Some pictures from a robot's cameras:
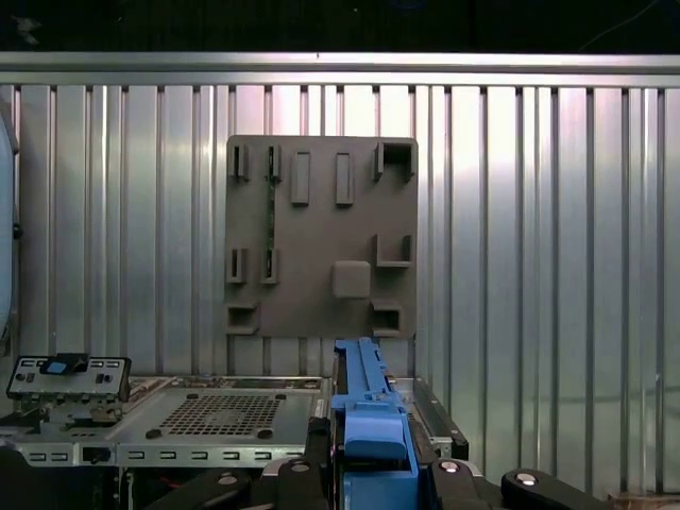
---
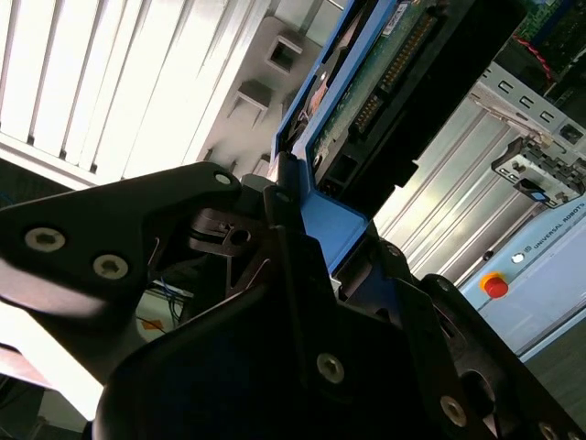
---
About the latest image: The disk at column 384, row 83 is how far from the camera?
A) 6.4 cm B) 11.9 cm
B

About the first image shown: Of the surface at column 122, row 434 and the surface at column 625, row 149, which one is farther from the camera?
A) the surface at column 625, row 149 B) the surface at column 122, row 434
A

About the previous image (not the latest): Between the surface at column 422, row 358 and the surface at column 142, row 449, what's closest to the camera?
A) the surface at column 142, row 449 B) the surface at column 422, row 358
A

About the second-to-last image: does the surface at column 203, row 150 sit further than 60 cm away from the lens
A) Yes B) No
B

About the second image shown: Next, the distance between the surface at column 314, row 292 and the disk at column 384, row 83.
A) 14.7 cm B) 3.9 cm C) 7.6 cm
C

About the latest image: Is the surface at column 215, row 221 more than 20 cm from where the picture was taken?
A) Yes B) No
B

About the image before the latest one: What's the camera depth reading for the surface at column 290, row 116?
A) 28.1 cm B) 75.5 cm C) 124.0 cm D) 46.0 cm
D

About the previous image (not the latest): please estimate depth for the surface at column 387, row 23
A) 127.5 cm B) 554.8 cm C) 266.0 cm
A

